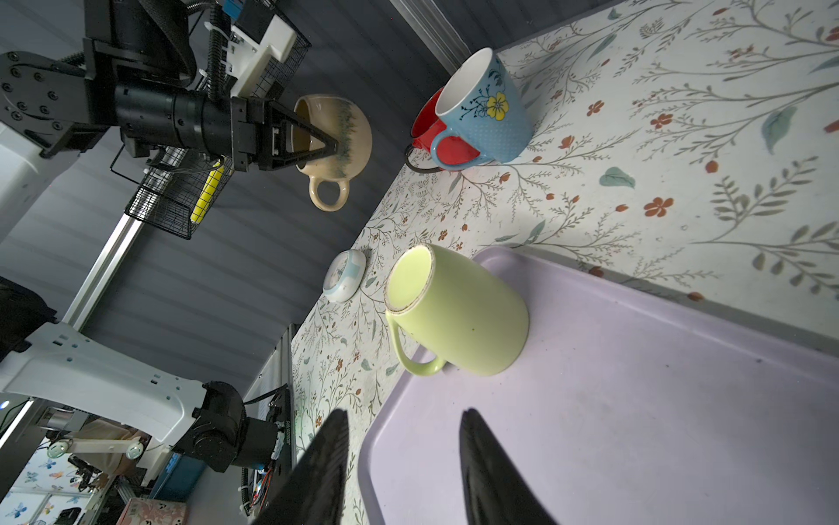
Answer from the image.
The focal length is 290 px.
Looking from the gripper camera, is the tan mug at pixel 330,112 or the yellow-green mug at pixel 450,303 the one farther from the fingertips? the tan mug
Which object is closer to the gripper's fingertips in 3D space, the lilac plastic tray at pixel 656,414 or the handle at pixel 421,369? the lilac plastic tray
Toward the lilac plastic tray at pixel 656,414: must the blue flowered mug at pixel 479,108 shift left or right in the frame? right
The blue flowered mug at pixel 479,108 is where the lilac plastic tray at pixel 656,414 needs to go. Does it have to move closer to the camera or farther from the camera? farther
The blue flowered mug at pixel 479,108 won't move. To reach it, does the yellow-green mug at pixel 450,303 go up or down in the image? up
